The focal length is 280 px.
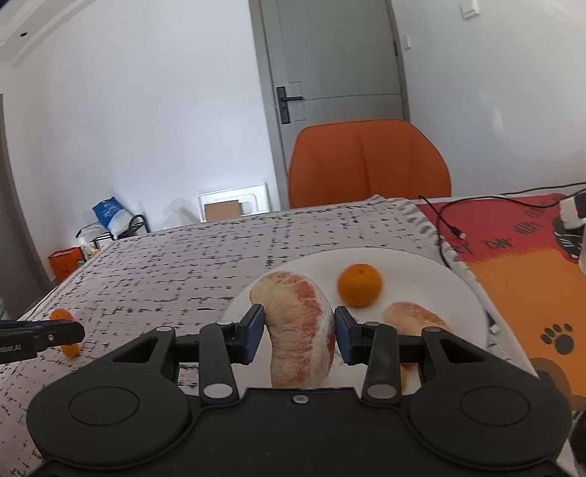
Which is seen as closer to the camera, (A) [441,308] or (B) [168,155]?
(A) [441,308]

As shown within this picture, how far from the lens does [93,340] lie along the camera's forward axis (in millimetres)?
257

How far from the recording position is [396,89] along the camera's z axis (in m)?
1.48

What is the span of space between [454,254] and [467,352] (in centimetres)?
26.1

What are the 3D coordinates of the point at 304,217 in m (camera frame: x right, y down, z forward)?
(0.021, -0.037, 0.499)

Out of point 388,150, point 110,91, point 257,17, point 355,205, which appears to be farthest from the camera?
point 110,91

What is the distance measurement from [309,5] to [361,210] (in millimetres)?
1595

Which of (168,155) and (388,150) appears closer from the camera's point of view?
(388,150)

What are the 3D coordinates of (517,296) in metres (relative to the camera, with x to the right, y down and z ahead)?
(0.240, 0.061, 0.223)

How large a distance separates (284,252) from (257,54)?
154.4 centimetres

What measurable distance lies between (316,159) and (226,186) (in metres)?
1.15

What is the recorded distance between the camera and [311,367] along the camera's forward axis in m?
0.11

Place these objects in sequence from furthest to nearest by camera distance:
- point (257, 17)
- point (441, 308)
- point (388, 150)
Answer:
1. point (257, 17)
2. point (388, 150)
3. point (441, 308)

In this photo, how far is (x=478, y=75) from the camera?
0.73m

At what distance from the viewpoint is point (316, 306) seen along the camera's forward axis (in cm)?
12.7

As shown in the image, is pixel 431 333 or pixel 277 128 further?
pixel 277 128

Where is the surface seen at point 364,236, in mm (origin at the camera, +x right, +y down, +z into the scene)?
(103, -3, 391)

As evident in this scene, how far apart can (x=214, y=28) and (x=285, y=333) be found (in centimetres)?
189.8

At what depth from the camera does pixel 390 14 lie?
1254 millimetres

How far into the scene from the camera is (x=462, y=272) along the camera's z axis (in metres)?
0.26

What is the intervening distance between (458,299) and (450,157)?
1199 mm

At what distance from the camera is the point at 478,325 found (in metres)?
0.16

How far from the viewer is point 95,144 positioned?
163.4cm
